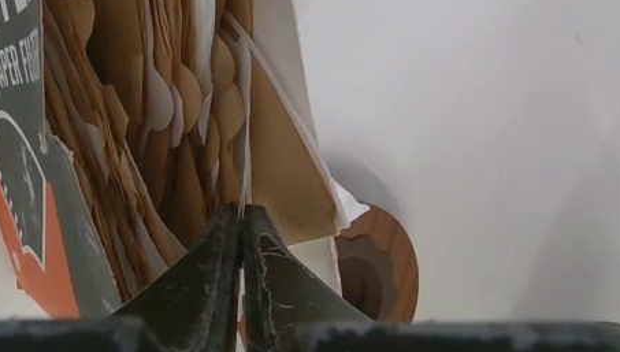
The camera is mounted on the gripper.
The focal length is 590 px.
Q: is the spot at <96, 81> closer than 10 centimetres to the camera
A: No
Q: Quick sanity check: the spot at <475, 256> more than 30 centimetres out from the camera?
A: Yes
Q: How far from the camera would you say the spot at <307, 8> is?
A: 29.2 centimetres
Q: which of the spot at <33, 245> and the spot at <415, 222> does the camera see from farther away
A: The spot at <415, 222>
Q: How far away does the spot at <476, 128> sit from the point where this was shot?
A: 37.4 centimetres
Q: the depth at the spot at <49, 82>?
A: 13.6 centimetres
